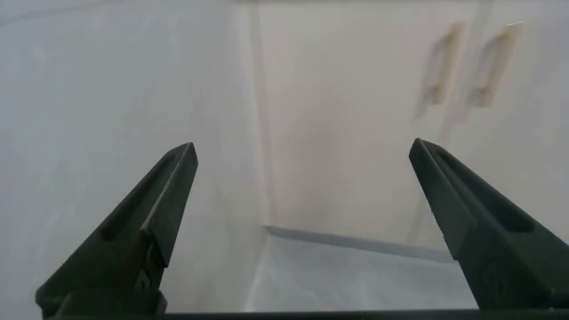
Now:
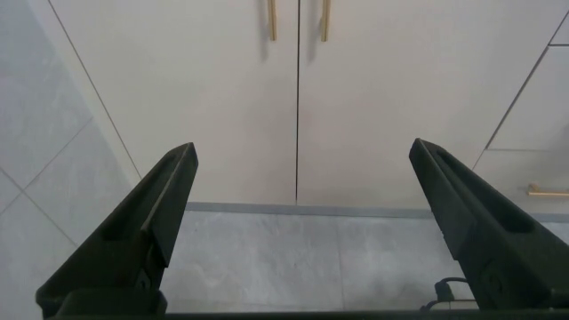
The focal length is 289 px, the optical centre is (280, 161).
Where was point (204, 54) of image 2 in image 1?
[368, 110]
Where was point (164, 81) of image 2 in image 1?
[325, 128]
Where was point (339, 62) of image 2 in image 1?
[484, 122]
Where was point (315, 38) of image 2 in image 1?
[468, 102]
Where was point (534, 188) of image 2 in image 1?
out of view
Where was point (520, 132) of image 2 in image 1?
out of view
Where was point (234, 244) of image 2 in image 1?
[343, 276]
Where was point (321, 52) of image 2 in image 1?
[470, 114]
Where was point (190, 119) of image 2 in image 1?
[336, 160]
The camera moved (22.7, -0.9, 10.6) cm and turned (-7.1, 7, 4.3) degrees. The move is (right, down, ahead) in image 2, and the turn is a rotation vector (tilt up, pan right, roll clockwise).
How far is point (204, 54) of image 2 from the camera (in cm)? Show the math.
Same point in image 1: (368, 110)
Lens distortion: small
Corrected for the turn = (368, 110) rotated by (7.1, -7, -4.3) degrees = (327, 69)
Disparity in x = 327 - 204 = 123 px
Pixels from centre = 327 - 280 = 47 px
Depth = (focal length * move right - pixels from centre * move ahead) / disparity = (289 * 22.7 - 47 * 10.6) / 123 = (6560.3 - 498.2) / 123 = 6062.1 / 123 = 49.3 cm
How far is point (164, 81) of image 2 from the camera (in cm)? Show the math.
Same point in image 1: (325, 128)
Lens distortion: small
Corrected for the turn = (325, 128) rotated by (7.1, -7, -4.3) degrees = (286, 90)
Disparity in x = 286 - 164 = 122 px
Pixels from centre = 286 - 280 = 6 px
Depth = (focal length * move right - pixels from centre * move ahead) / disparity = (289 * 22.7 - 6 * 10.6) / 122 = (6560.3 - 63.6) / 122 = 6496.7 / 122 = 53.3 cm
